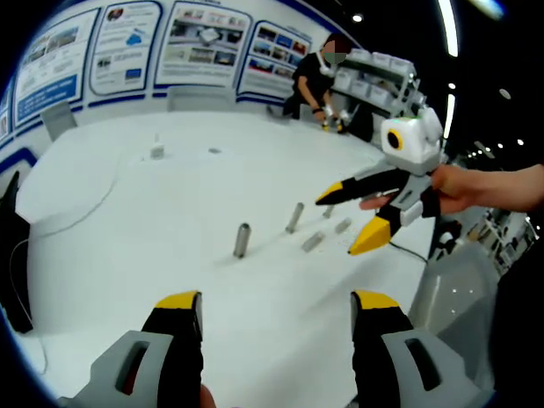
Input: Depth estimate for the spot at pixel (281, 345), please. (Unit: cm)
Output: Roughly 16.5 cm from the viewpoint.
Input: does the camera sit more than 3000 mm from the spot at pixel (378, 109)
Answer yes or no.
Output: no
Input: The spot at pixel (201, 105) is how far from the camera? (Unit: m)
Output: Somewhere near 0.916 m.
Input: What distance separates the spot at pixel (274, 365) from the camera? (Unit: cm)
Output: The camera is 14.3 cm from the spot at pixel (274, 365).
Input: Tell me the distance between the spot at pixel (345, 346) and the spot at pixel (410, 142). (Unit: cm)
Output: Best guess: 25.7 cm.
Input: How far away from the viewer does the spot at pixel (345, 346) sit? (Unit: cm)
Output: I'd say 17.0 cm.
